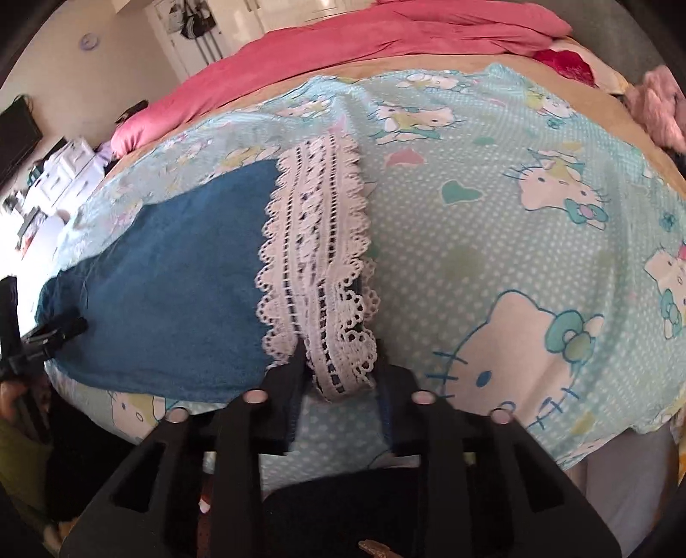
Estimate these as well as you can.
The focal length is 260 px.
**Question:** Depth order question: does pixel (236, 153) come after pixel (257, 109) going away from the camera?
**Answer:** No.

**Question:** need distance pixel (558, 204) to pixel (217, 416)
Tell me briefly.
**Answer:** approx 23.0 cm

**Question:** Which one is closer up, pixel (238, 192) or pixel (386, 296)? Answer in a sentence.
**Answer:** That's pixel (386, 296).

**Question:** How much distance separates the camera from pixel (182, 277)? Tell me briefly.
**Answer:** About 17.5 cm.

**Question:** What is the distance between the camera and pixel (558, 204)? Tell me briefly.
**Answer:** About 13.4 cm.

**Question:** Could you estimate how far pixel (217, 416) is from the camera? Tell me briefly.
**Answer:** Around 7.1 cm.

